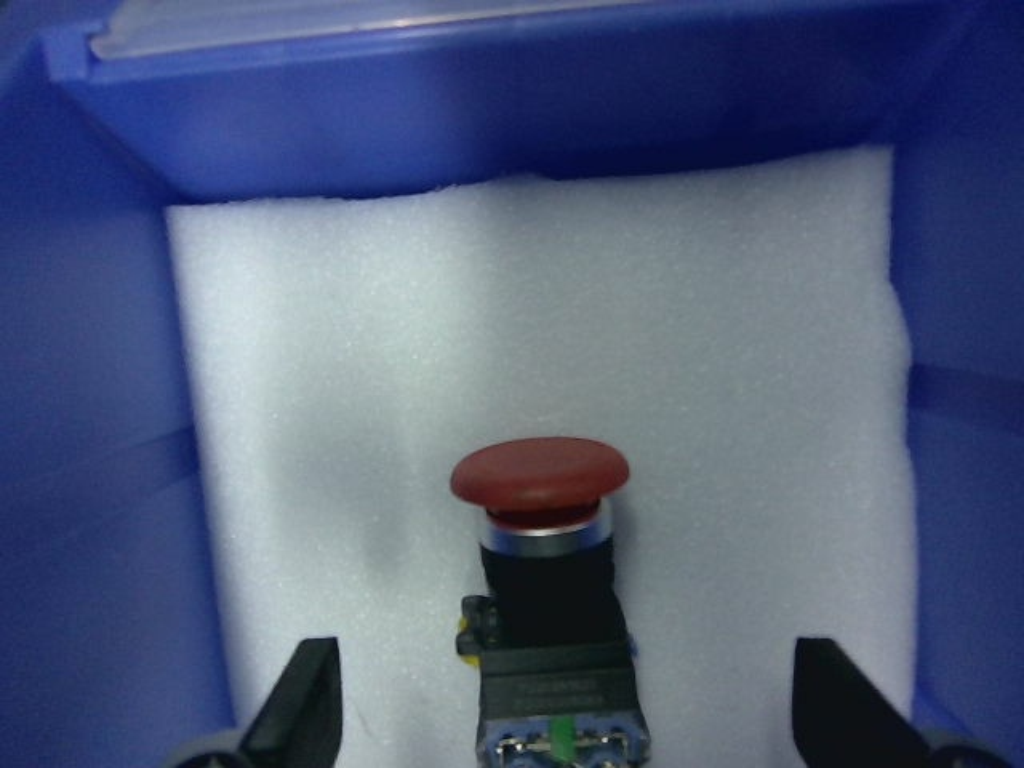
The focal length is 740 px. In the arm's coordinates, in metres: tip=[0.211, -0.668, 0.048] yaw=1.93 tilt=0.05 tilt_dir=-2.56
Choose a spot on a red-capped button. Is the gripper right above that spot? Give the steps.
Red-capped button: pixel (520, 479)
Going straight down, the gripper lands at: (573, 653)
Error right in the image ≈ -0.010 m
Error up in the image ≈ 0.039 m
Image right, in the arm's axes = (cos(yaw), sin(yaw)) = (cos(1.93), sin(1.93)) = (-0.352, 0.936)
Image up, in the arm's axes = (-sin(yaw), cos(yaw)) = (-0.936, -0.352)
Move = error right · image right + error up · image up = -0.010 · (-0.352, 0.936) + 0.039 · (-0.936, -0.352) = (-0.033, -0.023) m
New position = tip + move = (0.211, -0.668) + (-0.033, -0.023) = (0.178, -0.691) m
Length of the move = √((-0.033)² + (-0.023)²) = 0.040 m
Lined up (within 0.02 m)? 0.040 ≥ 0.02, so no
